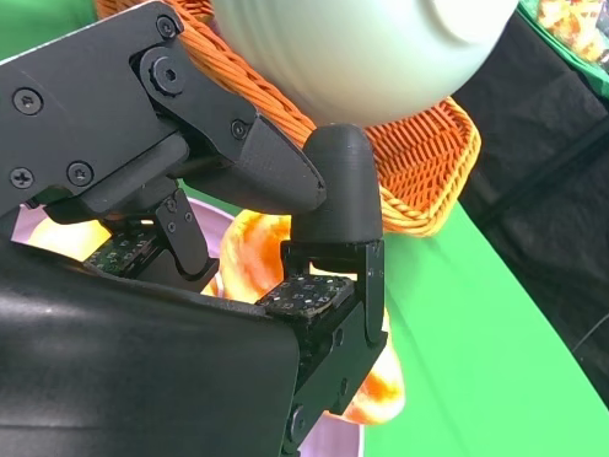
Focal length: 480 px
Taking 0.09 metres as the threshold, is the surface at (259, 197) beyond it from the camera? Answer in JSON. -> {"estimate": true}
